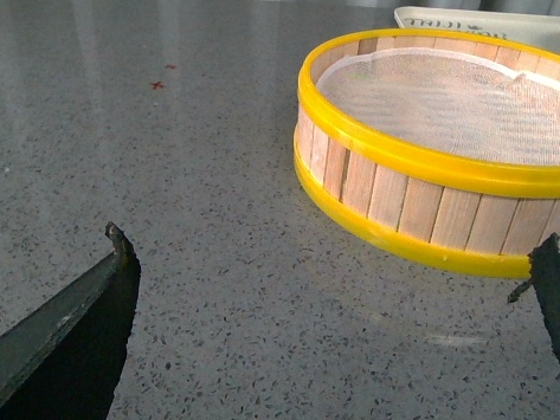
What advance is still needed to bring the fingertips level with the steamer basket at (446,211)? (Unit: centimeters) No need to be exact.

12cm.

How far is the steamer basket at (446,211) displaced sideways from the gripper fingers? (Unit: centimeters) No need to be exact.

7cm to the right.

